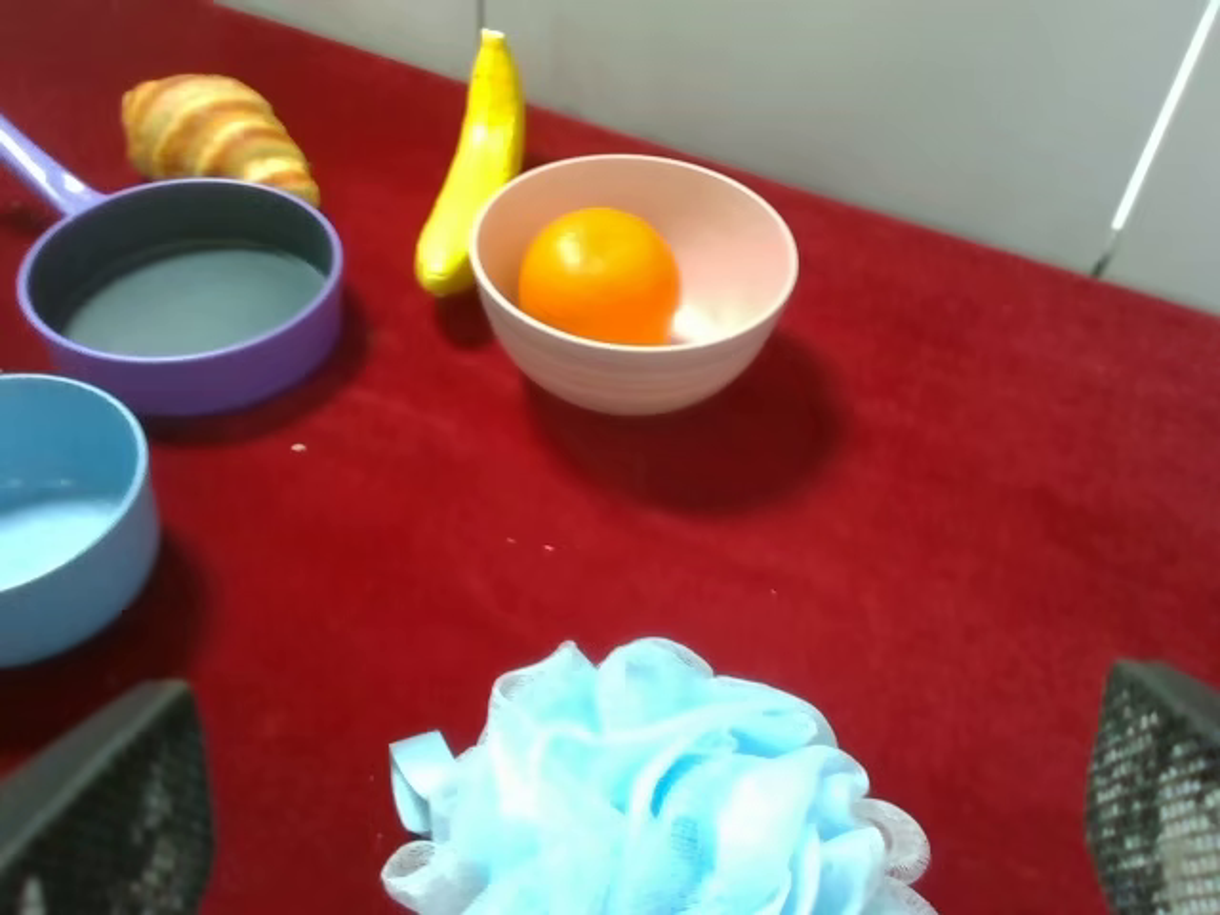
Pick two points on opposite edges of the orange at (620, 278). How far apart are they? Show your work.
True size ~ 7.3 cm
Edge pixels: (523, 259), (679, 290)
Size in pixels = sqrt((679 - 523)**2 + (290 - 259)**2) = 159 px
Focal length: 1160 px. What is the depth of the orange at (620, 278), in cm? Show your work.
Distance = focal length * true size / size in pixels = 1160 * 7.3 / 159 = 53.3 cm
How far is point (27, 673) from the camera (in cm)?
43.5
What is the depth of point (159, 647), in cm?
44.7
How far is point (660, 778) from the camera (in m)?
0.298
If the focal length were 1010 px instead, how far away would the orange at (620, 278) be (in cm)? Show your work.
Distance = focal length * true size / size in pixels = 1010 * 7.3 / 159 = 46.4 cm
